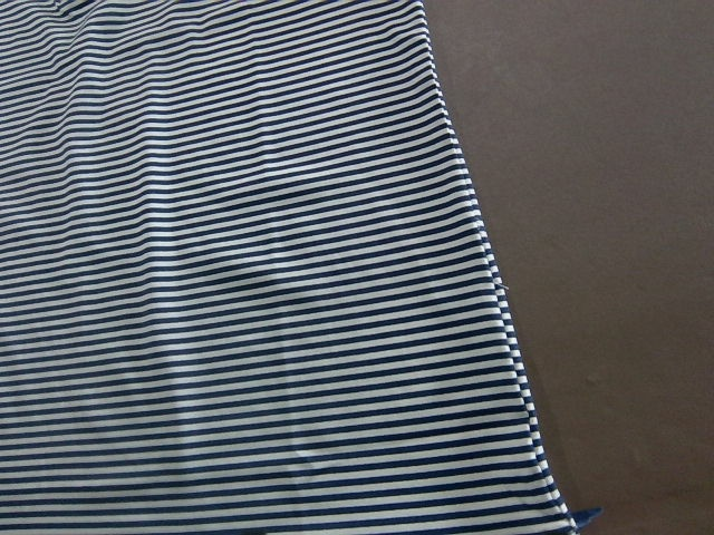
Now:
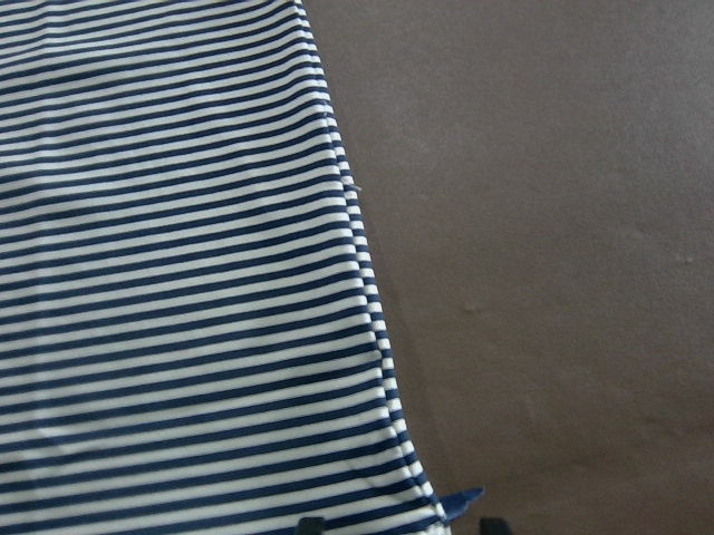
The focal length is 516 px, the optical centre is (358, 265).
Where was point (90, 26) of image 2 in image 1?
[296, 152]
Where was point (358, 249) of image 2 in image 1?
[508, 335]
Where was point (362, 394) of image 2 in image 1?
[515, 440]
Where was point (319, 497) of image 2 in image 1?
[487, 507]
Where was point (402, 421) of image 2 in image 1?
[545, 462]
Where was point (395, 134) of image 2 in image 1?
[531, 241]
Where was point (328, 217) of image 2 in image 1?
[485, 311]
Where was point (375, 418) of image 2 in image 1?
[526, 459]
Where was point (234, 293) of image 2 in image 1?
[419, 363]
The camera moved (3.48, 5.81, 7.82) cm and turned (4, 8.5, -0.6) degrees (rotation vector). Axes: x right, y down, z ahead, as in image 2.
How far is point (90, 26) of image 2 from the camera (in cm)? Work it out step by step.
Match in image 1: (296, 152)
Lens distortion: small
Without the rotation = (296, 152) rotated by (-4, -8.5, 0.6) degrees = (219, 186)
Shift in y = 186 − 26 = 160 px
Pixels from centre = 186 − 265 = -79 px
Depth = (focal length × move down − pixels from centre × move ahead) / shift = (516 × 5.81 − (-79) × 7.82) / 160 = (2997.96 − (-617.78)) / 160 = 3615.74 / 160 = 22.6 cm
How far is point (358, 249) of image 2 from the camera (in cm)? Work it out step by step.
Match in image 1: (508, 335)
Lens distortion: small
Without the rotation = (508, 335) rotated by (-4, -8.5, 0.6) degrees = (428, 371)
Shift in y = 371 − 249 = 122 px
Pixels from centre = 371 − 265 = 106 px
Depth = (focal length × move down − pixels from centre × move ahead) / shift = (516 × 5.81 − 106 × 7.82) / 122 = (2997.96 − 828.92) / 122 = 2169.04 / 122 = 17.8 cm
